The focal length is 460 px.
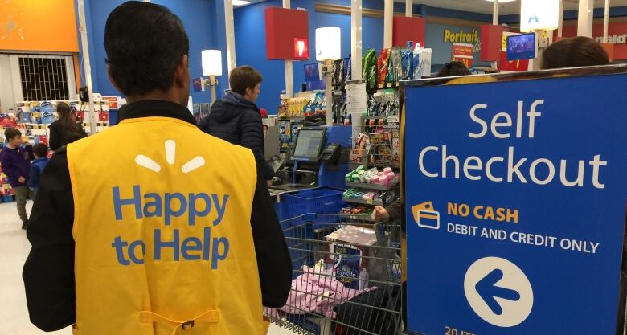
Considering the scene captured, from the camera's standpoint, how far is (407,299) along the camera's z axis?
131cm

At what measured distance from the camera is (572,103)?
981mm

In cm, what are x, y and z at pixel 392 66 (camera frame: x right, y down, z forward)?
(66, -85, 381)

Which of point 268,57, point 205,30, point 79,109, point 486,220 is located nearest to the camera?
point 486,220

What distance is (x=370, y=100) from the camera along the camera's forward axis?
4.05m

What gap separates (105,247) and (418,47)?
3524 millimetres

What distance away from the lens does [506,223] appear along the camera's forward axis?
1.10m

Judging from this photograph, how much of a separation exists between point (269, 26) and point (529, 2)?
3386 mm

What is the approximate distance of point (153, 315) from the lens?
105 cm

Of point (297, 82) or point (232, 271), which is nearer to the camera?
point (232, 271)

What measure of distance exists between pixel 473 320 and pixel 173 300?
76cm

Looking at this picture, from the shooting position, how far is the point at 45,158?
21.5ft

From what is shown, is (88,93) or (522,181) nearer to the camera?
(522,181)

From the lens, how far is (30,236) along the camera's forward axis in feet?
3.42

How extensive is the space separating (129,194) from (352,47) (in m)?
4.57

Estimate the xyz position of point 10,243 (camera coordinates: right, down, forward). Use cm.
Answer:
(-379, 95, 571)

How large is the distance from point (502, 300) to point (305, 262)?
1492 mm

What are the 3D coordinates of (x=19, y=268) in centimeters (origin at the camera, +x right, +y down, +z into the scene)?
(-308, 106, 478)

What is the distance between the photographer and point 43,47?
11133mm

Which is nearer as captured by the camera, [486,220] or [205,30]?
[486,220]

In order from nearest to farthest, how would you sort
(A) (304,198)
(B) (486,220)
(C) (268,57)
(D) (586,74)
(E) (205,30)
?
(D) (586,74), (B) (486,220), (A) (304,198), (C) (268,57), (E) (205,30)

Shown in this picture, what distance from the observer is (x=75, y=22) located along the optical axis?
1148cm

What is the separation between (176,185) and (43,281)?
37cm
